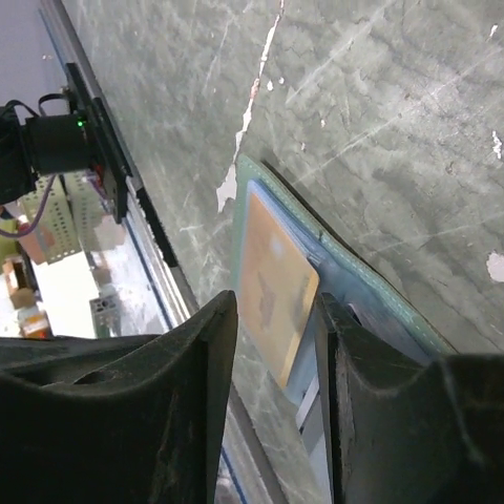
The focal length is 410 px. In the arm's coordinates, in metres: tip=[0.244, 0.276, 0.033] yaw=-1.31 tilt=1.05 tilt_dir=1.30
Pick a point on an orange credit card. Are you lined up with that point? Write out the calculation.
Orange credit card: at (279, 280)
Where the gripper would land, going straight down: (309, 286)
Error right in the image ≈ -0.022 m
Error up in the image ≈ -0.008 m
Image right, in the arm's axes = (cos(yaw), sin(yaw)) = (cos(-1.31), sin(-1.31)) = (0.258, -0.966)
Image up, in the arm's axes = (-sin(yaw), cos(yaw)) = (0.966, 0.258)
Move = error right × image right + error up × image up = -0.022 × (0.258, -0.966) + (-0.008) × (0.966, 0.258) = (-0.013, 0.019) m
Goal = tip + move = (0.244, 0.276) + (-0.013, 0.019) = (0.231, 0.295) m
Distance to move = √((-0.013)² + 0.019²) = 0.023 m
Lined up (within 0.02 m)? 0.023 ≥ 0.02, so no
